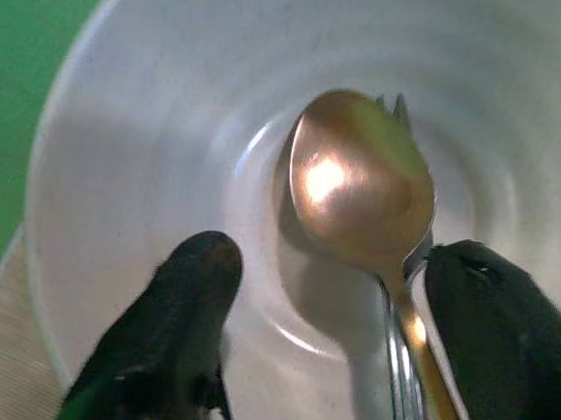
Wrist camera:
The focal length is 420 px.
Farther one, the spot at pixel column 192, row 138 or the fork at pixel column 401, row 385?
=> The spot at pixel column 192, row 138.
